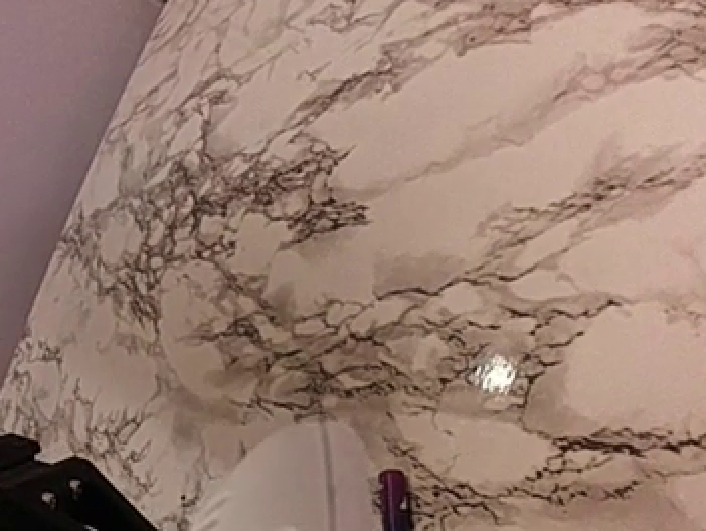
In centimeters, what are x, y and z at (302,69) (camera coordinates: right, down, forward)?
(-3.2, -13.7, 47.3)

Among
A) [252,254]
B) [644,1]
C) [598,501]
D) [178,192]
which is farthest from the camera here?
[178,192]

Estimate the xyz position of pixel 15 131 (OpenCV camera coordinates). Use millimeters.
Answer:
(-419, -179, 794)

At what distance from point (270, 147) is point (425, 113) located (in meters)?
0.144

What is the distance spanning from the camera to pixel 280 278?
0.390 metres

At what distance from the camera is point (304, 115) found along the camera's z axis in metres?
0.445

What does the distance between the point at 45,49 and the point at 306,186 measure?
1.963 feet

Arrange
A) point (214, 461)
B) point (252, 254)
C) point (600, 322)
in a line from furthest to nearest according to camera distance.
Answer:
point (252, 254), point (214, 461), point (600, 322)

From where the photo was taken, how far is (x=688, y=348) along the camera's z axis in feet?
0.673

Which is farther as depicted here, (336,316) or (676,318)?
(336,316)

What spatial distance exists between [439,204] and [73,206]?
2.156ft

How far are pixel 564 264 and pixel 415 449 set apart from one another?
0.093m

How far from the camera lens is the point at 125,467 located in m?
0.436

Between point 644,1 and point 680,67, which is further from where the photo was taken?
point 644,1

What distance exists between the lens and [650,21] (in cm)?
26.5

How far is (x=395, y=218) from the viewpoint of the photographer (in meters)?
0.337

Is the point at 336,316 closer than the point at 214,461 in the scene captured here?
Yes

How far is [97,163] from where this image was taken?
0.764 metres

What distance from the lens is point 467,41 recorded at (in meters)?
0.350

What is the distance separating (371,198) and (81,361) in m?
0.345

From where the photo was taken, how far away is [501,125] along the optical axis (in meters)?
0.308

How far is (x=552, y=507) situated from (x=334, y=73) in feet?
1.013

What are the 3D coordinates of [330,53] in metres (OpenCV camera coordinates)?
(-0.012, -0.142, 0.451)
